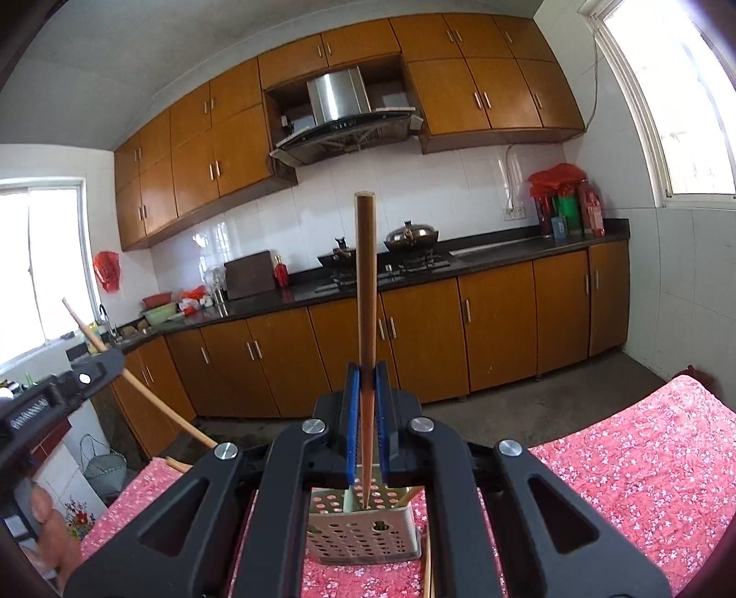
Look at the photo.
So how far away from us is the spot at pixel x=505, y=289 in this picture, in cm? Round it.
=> Approx. 128 cm.
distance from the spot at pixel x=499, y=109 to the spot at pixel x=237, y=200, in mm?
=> Approx. 1771 mm.
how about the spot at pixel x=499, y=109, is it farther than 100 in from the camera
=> No.
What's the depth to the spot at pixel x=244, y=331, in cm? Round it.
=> Approx. 148 cm.
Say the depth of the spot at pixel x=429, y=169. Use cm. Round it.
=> Approx. 171 cm.
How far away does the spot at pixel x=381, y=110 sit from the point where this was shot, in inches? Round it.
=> Approx. 49 in.
